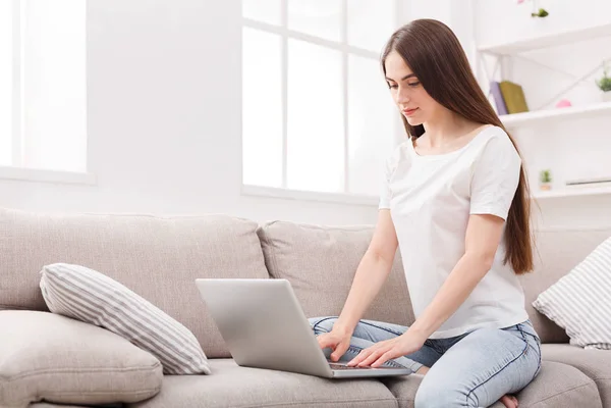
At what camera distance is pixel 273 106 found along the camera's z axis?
12.6ft

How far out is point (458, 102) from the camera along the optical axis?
2.07 meters

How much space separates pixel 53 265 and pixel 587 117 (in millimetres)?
3016

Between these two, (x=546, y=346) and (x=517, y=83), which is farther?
(x=517, y=83)

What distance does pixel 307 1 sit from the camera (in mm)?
4012

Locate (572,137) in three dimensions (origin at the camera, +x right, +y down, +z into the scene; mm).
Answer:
(1287, -321, 4121)

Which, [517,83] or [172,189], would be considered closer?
[172,189]

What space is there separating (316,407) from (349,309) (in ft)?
1.34

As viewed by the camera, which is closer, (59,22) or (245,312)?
(245,312)

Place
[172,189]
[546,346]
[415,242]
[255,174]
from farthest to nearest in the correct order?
1. [255,174]
2. [172,189]
3. [546,346]
4. [415,242]

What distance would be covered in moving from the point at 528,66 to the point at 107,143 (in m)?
2.32

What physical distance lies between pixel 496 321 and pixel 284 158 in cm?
200

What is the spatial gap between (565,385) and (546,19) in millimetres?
2677

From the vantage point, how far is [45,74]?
3.01 m

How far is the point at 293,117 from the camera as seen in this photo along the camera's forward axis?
4000mm

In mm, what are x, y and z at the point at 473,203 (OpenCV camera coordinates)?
(385, -1, 1969)

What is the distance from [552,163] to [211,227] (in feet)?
7.61

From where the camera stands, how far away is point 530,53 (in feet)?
14.1

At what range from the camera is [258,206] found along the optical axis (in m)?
3.43

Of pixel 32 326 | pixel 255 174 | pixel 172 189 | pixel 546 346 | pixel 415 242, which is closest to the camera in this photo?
pixel 32 326

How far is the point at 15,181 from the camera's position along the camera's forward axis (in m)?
2.69

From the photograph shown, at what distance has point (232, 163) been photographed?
10.9ft

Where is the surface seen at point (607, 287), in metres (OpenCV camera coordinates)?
(0.92, 0.25, 2.62)
